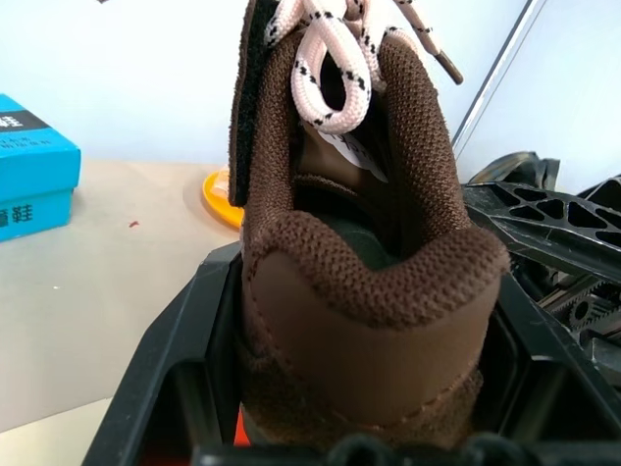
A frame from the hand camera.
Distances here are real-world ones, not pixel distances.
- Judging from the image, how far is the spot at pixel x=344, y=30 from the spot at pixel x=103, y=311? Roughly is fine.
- 34 centimeters
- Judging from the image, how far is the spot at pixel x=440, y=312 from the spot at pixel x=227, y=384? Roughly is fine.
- 4 centimeters
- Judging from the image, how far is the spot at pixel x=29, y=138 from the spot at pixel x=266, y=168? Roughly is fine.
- 37 centimeters
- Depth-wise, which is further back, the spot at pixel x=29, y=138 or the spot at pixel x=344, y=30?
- the spot at pixel x=29, y=138
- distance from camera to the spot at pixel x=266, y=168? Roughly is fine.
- 7 centimeters
